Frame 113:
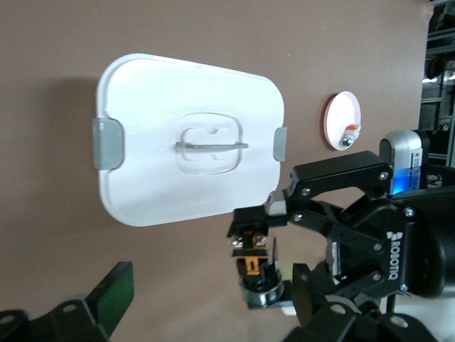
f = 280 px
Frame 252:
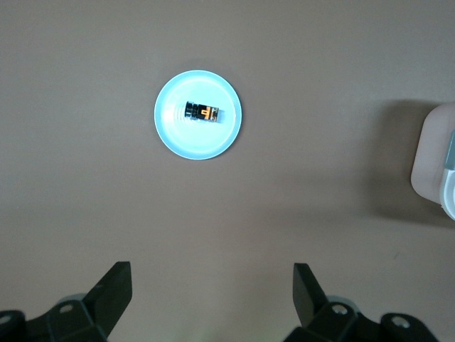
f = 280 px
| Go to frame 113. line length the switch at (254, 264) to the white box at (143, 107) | 10.4 inches |
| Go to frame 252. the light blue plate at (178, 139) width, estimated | 7.3 inches |
